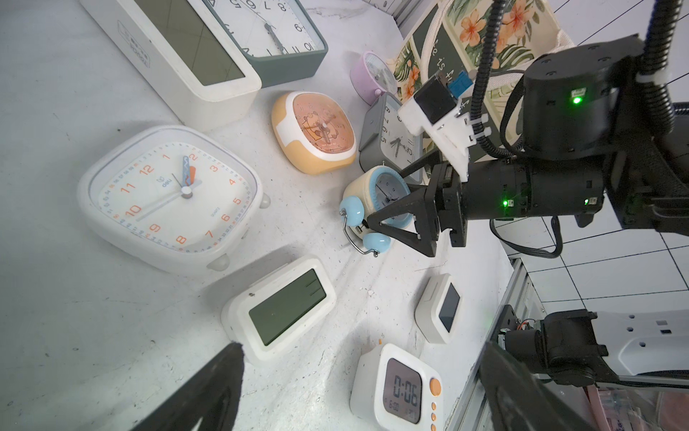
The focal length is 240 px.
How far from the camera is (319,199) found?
29.4 centimetres

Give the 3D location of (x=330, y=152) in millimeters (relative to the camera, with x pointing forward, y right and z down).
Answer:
(281, -30, -70)

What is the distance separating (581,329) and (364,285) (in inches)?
13.00

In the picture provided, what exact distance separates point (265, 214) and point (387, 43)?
52.8 centimetres

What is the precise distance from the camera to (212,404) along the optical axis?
0.077 meters

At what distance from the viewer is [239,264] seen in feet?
0.702

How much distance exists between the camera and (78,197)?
14.0 centimetres

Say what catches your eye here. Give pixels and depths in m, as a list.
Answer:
- white square clock (168, 194): 0.169 m

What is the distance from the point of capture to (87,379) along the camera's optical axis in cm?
14.1

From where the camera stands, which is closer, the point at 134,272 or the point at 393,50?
the point at 134,272

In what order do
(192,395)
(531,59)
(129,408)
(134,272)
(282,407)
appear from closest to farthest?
(192,395) → (129,408) → (134,272) → (282,407) → (531,59)

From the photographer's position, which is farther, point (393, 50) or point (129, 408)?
point (393, 50)

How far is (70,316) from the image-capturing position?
0.145m

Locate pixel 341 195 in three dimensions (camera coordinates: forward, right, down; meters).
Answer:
(0.319, -0.019, -0.025)

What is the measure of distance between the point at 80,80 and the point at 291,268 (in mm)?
209

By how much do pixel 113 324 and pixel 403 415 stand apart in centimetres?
23.4

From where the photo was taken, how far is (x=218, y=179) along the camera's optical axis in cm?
19.2

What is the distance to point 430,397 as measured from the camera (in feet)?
0.810
